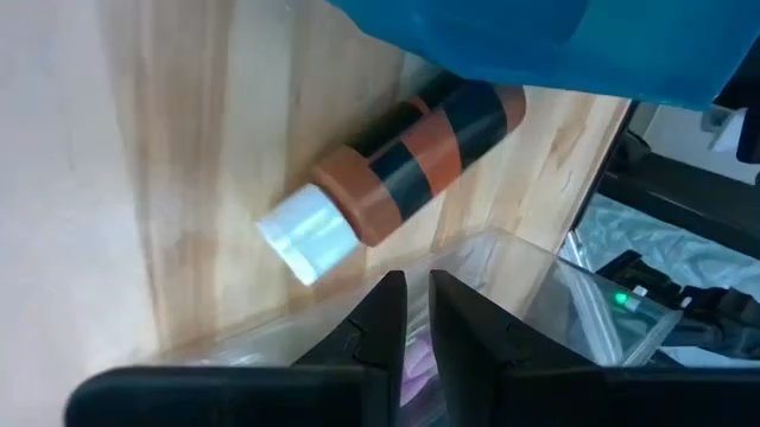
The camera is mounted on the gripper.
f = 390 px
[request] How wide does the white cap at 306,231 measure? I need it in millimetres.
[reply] 22
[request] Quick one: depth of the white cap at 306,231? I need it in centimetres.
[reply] 12
